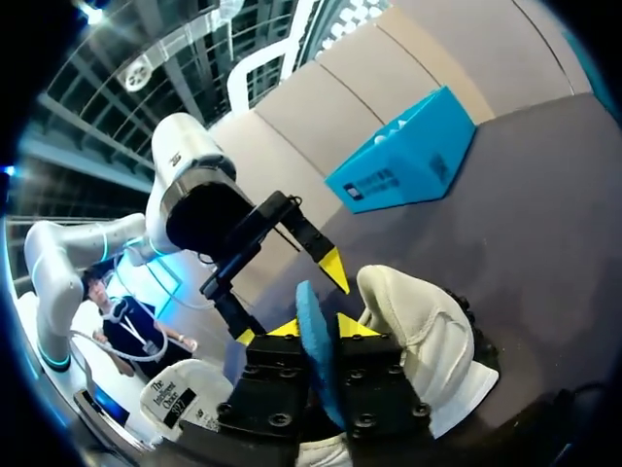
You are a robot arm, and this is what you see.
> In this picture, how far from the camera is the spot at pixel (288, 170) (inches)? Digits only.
66.0
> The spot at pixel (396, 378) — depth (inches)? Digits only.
2.4
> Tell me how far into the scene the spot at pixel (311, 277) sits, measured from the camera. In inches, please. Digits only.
20.5
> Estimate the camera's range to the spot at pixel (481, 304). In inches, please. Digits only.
5.5
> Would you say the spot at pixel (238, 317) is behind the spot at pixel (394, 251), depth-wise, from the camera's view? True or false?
false
